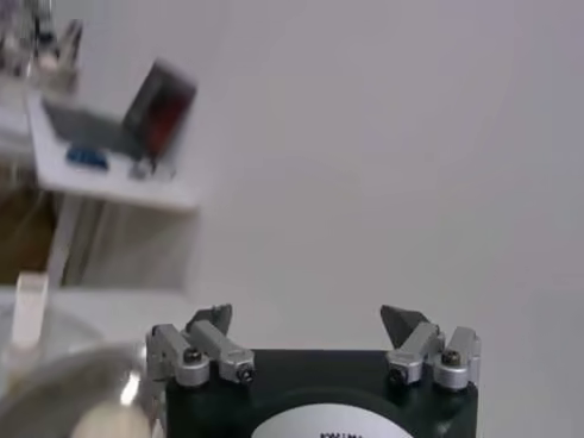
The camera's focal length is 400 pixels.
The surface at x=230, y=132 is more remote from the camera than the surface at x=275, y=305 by 168 millimetres.
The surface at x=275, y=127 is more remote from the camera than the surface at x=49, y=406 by 384 millimetres.
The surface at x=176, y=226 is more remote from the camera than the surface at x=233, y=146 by 211 millimetres.
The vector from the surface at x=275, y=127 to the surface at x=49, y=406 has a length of 560 millimetres.
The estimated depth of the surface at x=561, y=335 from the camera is 366 millimetres.
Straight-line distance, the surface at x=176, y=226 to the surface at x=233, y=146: 336 millimetres.
